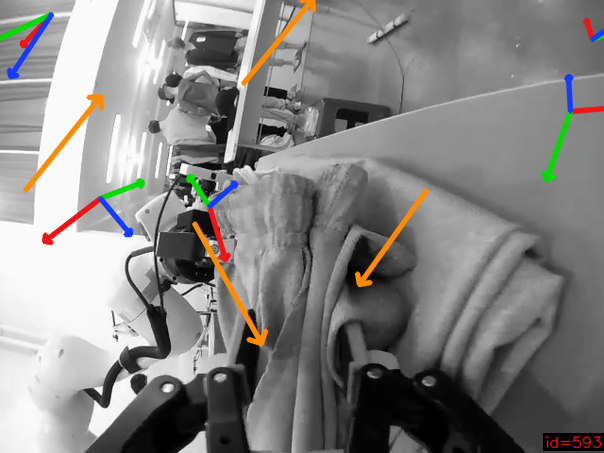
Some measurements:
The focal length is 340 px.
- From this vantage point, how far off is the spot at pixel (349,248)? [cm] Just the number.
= 12.7
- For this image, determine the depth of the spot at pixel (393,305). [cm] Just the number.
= 12.9
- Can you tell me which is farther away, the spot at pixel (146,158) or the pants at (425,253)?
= spot at pixel (146,158)
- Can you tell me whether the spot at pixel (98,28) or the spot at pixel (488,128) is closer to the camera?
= spot at pixel (488,128)
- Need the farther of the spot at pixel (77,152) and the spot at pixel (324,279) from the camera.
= spot at pixel (77,152)
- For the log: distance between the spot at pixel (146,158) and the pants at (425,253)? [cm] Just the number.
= 729.6
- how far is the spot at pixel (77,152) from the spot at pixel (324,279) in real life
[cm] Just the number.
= 444.3
